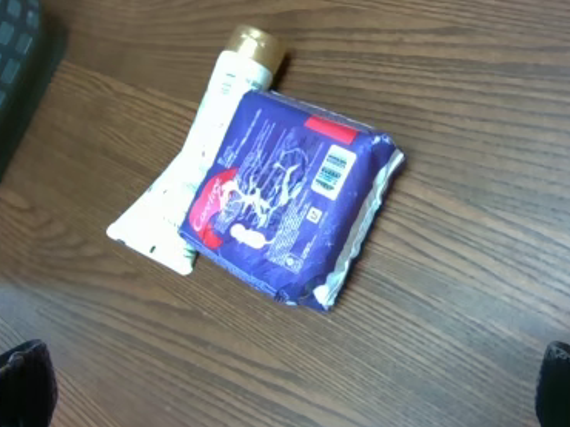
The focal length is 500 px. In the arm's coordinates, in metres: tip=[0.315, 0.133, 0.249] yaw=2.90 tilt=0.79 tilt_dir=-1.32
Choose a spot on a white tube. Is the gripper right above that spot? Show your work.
White tube: pixel (145, 228)
Going straight down, the gripper lands at: (467, 329)
Error right in the image ≈ -0.246 m
Error up in the image ≈ 0.077 m
Image right, in the arm's axes = (cos(yaw), sin(yaw)) = (cos(2.90), sin(2.90)) = (-0.971, 0.239)
Image up, in the arm's axes = (-sin(yaw), cos(yaw)) = (-0.239, -0.971)
Move = error right × image right + error up × image up = -0.246 × (-0.971, 0.239) + 0.077 × (-0.239, -0.971) = (0.220, -0.134) m
New position = tip + move = (0.315, 0.133) + (0.220, -0.134) = (0.535, -0.001) m
Length of the move = √(0.220² + (-0.134)²) = 0.258 m
Lined up (within 0.02 m)? 0.258 ≥ 0.02, so no
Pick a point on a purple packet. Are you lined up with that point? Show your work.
Purple packet: pixel (288, 198)
Going straight down, the gripper lands at: (467, 329)
Error right in the image ≈ -0.101 m
Error up in the image ≈ 0.085 m
Image right, in the arm's axes = (cos(yaw), sin(yaw)) = (cos(2.90), sin(2.90)) = (-0.971, 0.239)
Image up, in the arm's axes = (-sin(yaw), cos(yaw)) = (-0.239, -0.971)
Move = error right × image right + error up × image up = -0.101 × (-0.971, 0.239) + 0.085 × (-0.239, -0.971) = (0.078, -0.107) m
New position = tip + move = (0.315, 0.133) + (0.078, -0.107) = (0.393, 0.026) m
Length of the move = √(0.078² + (-0.107)²) = 0.132 m
Lined up (within 0.02 m)? 0.132 ≥ 0.02, so no
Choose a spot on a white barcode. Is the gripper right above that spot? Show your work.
White barcode: pixel (339, 158)
Going straight down, the gripper lands at: (467, 329)
Error right in the image ≈ -0.064 m
Error up in the image ≈ 0.108 m
Image right, in the arm's axes = (cos(yaw), sin(yaw)) = (cos(2.90), sin(2.90)) = (-0.971, 0.239)
Image up, in the arm's axes = (-sin(yaw), cos(yaw)) = (-0.239, -0.971)
Move = error right × image right + error up × image up = -0.064 × (-0.971, 0.239) + 0.108 × (-0.239, -0.971) = (0.036, -0.120) m
New position = tip + move = (0.315, 0.133) + (0.036, -0.120) = (0.351, 0.013) m
Length of the move = √(0.036² + (-0.120)²) = 0.125 m
Lined up (within 0.02 m)? 0.125 ≥ 0.02, so no
